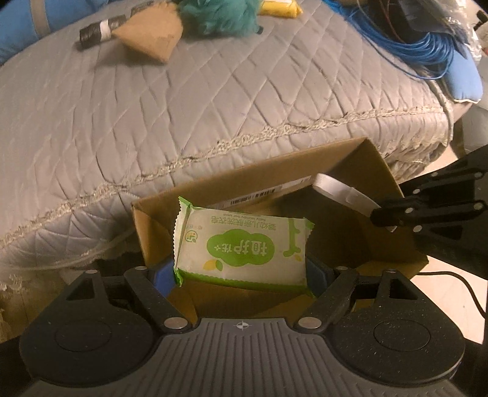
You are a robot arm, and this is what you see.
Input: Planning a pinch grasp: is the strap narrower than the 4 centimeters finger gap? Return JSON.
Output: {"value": true}
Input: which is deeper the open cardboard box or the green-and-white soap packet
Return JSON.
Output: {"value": "open cardboard box"}
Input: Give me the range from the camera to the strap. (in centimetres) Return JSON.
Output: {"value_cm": 20.3}
